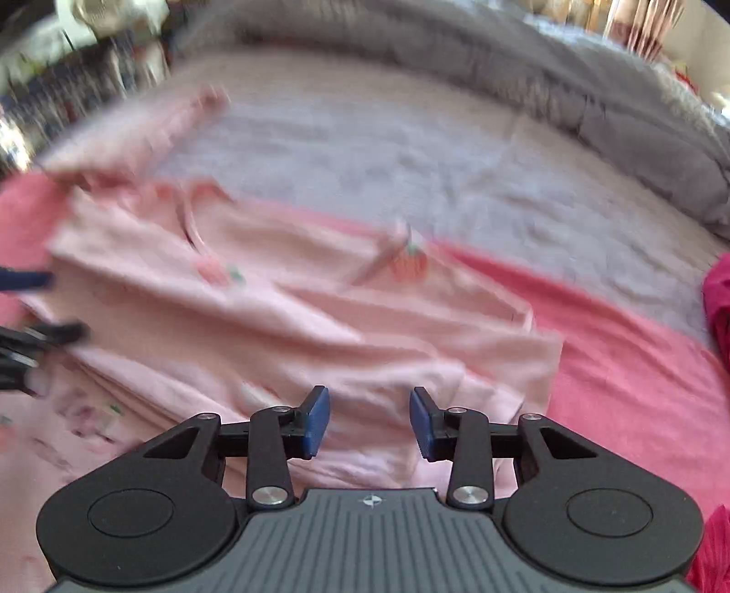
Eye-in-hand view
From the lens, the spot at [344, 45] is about 56.0 centimetres away.
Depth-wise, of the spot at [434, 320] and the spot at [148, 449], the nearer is the spot at [148, 449].
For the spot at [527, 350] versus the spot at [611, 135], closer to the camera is the spot at [527, 350].
